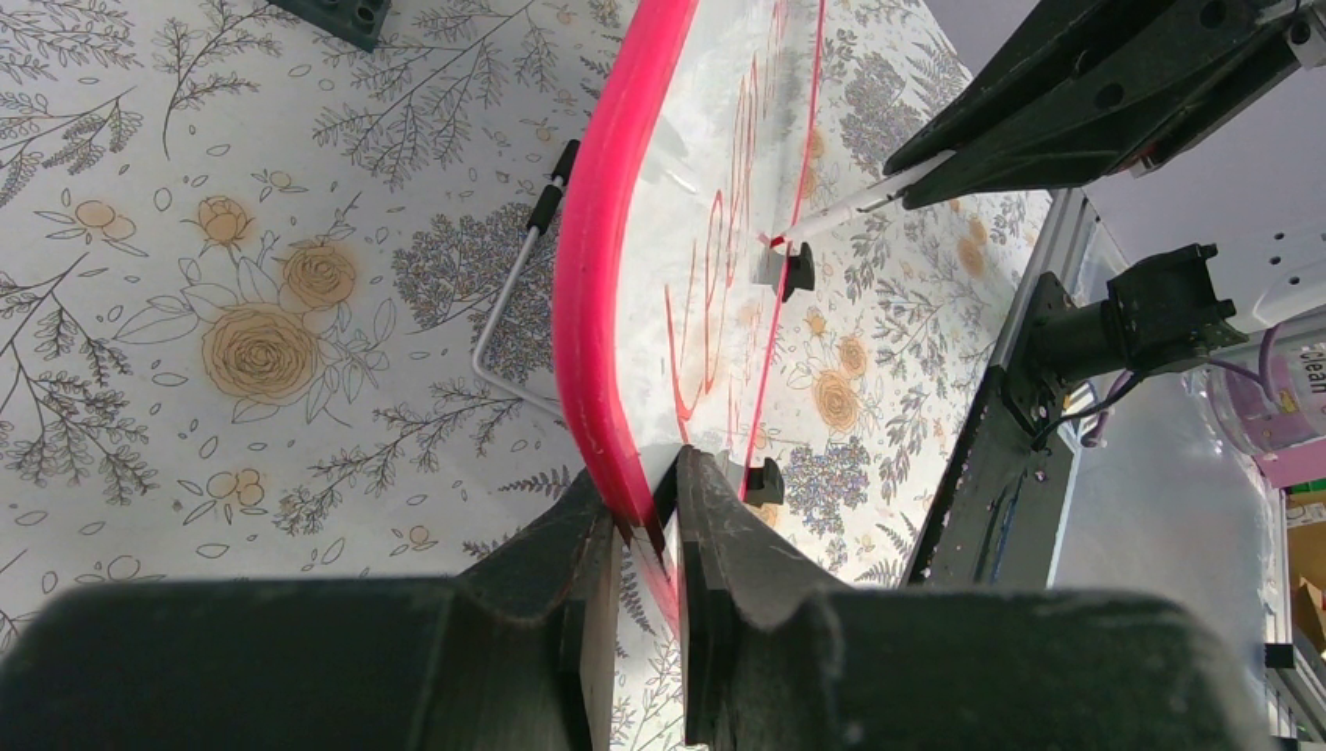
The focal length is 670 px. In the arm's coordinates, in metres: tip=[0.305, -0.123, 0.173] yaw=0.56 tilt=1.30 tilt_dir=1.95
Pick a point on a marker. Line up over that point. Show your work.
Marker: at (881, 194)
Where the gripper would land: (444, 549)
Offset right in the picture ≈ 0.118 m
Offset up in the picture ≈ 0.134 m
Picture right, in the arm's axes = (cos(yaw), sin(yaw)) = (cos(0.56), sin(0.56)) = (0.847, 0.531)
Picture up, in the arm's axes = (-sin(yaw), cos(yaw)) = (-0.531, 0.847)
Move = offset right · picture right + offset up · picture up = 0.118 · (0.847, 0.531) + 0.134 · (-0.531, 0.847) = (0.029, 0.176) m
New position = tip + move = (0.305, -0.123) + (0.029, 0.176) = (0.334, 0.053) m
Length of the move = √(0.029² + 0.176²) = 0.178 m
Lined up already (within 0.02 m)? 0.178 ≥ 0.02, so no
